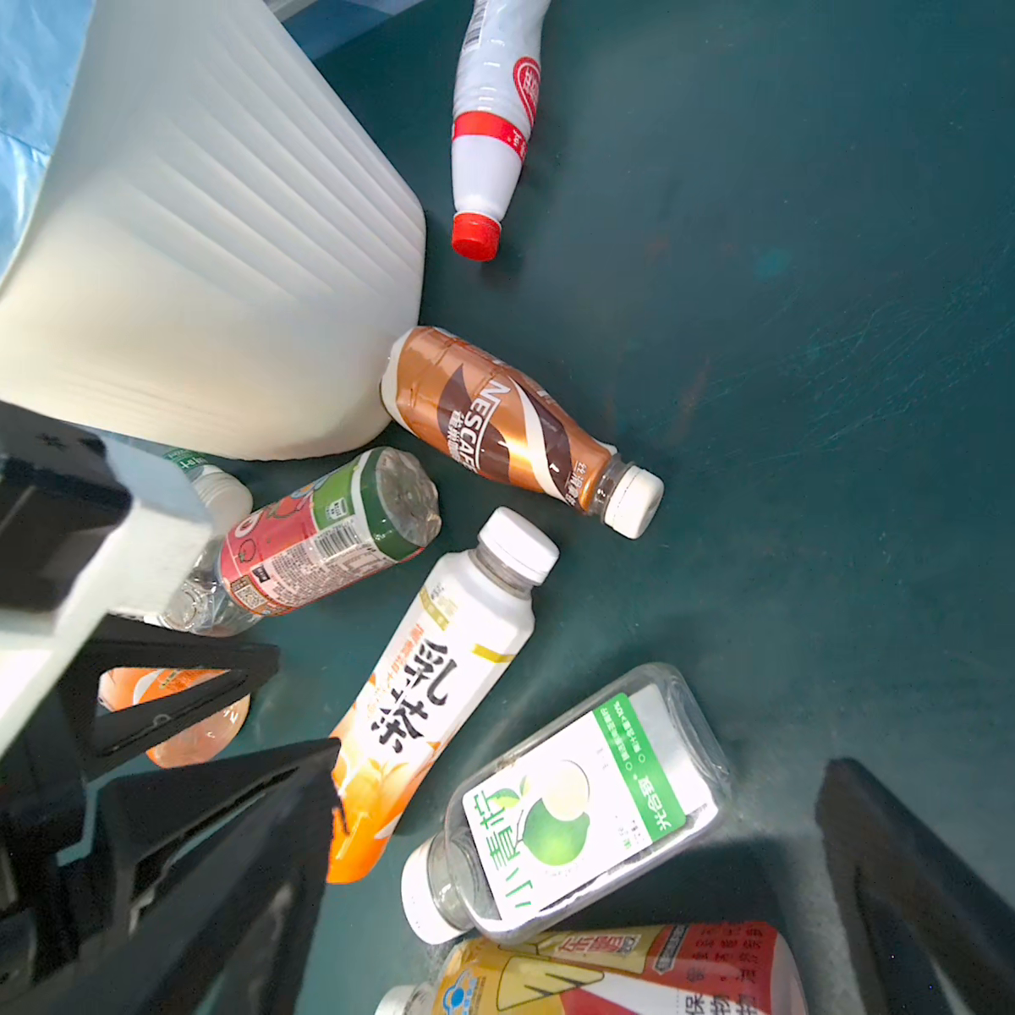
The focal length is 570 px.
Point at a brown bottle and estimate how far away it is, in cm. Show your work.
Position in the image: (453, 392)
Endpoints: (389, 359), (654, 512)
Size in the image = √((654 - 389)² + (512 - 359)²) = 306 px
Real size ≈ 16.2 cm
Depth = focal length · real size / size in the image = 570 · 16.2 / 306 = 30.2 cm
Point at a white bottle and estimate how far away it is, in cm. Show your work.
Position in the image: (498, 68)
Endpoints: (454, 123), (531, 132)
Size in the image = √((531 - 454)² + (132 - 123)²) = 78 px
Real size ≈ 4.9 cm
Depth = focal length · real size / size in the image = 570 · 4.9 / 78 = 35.8 cm
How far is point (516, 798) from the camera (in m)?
0.256
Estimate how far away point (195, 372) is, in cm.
27.0
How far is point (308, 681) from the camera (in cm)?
36.7
